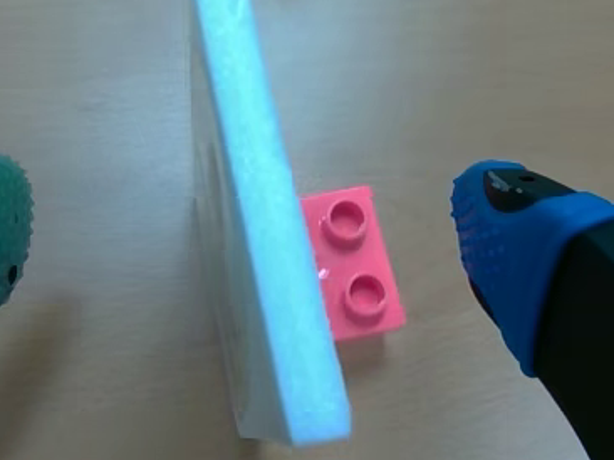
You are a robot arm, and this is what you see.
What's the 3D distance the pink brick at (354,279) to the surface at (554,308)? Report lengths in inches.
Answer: 2.2 inches
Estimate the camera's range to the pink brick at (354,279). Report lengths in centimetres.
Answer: It's 14.8 centimetres away.
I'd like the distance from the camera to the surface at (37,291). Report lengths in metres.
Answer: Close to 0.149 metres.
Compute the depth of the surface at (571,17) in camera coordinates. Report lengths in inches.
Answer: I'd say 7.5 inches.
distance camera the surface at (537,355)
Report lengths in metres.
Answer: About 0.106 metres from the camera.
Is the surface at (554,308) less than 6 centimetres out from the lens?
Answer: no
